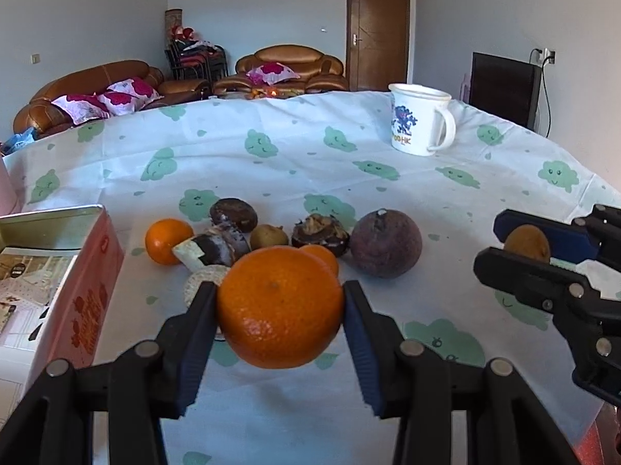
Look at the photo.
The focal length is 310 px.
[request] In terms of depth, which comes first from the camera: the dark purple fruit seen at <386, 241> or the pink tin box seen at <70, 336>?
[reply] The pink tin box
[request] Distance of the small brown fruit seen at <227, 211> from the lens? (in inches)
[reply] Roughly 10.1 in
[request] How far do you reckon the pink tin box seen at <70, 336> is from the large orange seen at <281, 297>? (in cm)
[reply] Roughly 12.7 cm
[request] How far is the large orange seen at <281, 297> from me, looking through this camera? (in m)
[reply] Roughly 0.099 m
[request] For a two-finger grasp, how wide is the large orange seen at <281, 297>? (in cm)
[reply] Roughly 4.3 cm
